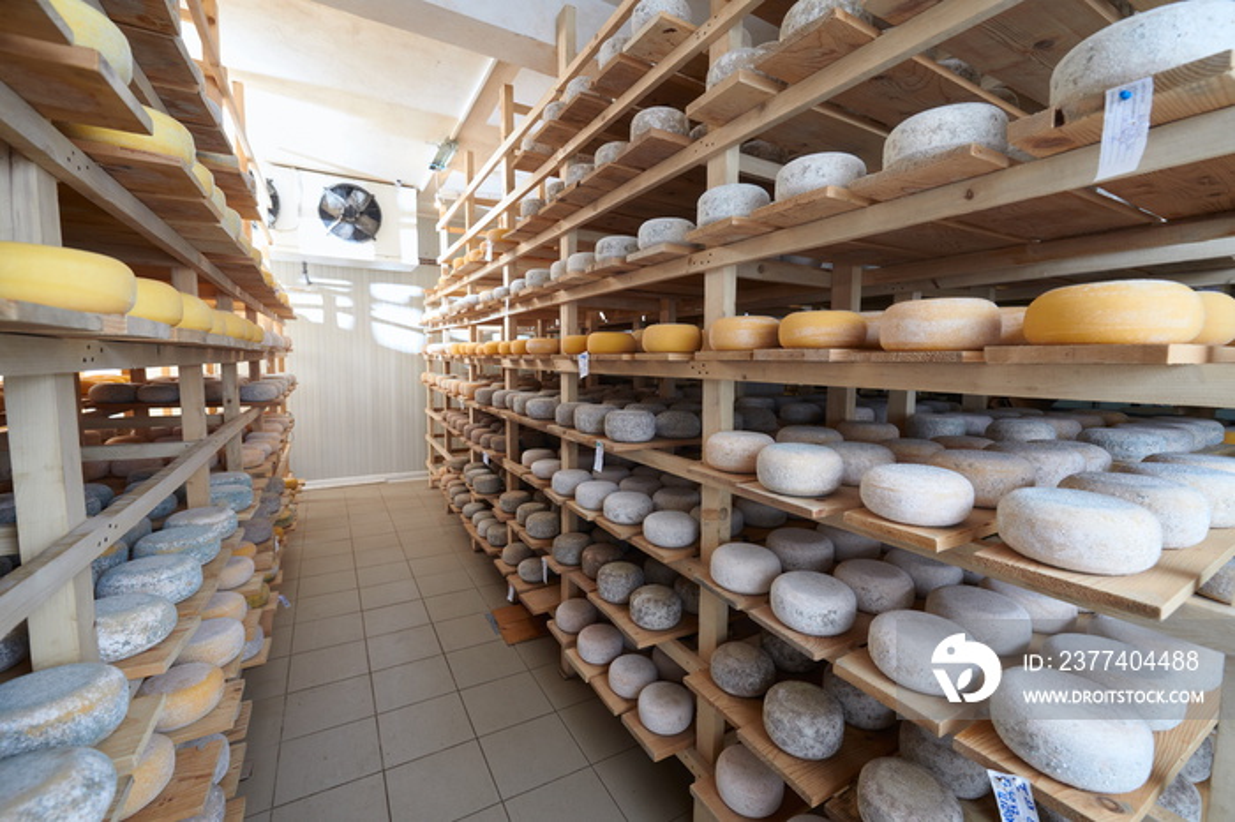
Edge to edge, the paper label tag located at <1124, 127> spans 6.1 centimetres.
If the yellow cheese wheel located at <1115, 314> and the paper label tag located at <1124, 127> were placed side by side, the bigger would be the yellow cheese wheel.
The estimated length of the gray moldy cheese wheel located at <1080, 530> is 23.6 centimetres.
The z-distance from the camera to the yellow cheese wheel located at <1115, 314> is 79.7 centimetres.
